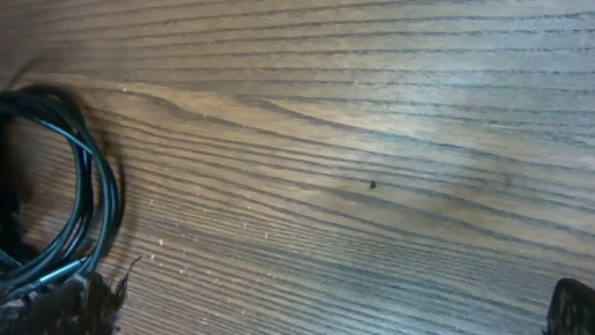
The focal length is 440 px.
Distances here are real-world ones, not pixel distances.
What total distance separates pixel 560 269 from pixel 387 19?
0.129 meters

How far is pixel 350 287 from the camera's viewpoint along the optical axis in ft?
0.686

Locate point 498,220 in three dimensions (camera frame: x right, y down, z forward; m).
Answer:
(0.085, 0.023, 0.180)

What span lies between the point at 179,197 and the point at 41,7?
5.98 inches

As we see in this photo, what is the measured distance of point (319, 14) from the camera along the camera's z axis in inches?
8.10

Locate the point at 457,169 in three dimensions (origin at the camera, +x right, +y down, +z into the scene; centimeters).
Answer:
(7.0, 0.1, 18.5)

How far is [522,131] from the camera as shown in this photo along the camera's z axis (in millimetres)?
174

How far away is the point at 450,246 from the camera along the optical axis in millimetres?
189

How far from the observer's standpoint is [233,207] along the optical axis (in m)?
0.232

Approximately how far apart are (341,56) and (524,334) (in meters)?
0.145

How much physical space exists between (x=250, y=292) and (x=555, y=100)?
0.554 ft

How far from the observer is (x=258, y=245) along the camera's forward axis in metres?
0.227

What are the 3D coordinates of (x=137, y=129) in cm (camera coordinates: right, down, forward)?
(-8.9, -2.2, 25.4)

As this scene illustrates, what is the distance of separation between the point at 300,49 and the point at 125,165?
0.123 m

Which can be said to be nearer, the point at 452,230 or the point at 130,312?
the point at 452,230

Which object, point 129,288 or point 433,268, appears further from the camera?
point 129,288

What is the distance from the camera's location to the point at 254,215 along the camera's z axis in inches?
8.94

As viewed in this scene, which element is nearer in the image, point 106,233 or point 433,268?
point 433,268

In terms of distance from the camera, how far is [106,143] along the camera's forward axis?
0.263 m

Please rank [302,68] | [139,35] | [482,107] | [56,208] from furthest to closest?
1. [56,208]
2. [139,35]
3. [302,68]
4. [482,107]

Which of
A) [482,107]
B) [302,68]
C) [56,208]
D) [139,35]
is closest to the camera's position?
[482,107]

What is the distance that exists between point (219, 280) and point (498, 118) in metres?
0.160

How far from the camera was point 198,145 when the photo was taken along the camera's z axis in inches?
9.37
